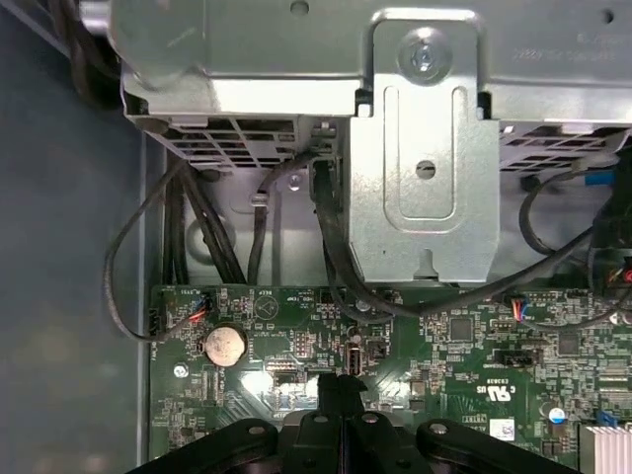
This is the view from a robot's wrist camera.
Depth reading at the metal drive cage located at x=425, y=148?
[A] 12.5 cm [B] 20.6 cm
A

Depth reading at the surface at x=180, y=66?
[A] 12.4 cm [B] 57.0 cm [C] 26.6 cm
A

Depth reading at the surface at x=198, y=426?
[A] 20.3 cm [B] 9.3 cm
A

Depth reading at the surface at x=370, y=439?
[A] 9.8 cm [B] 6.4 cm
A

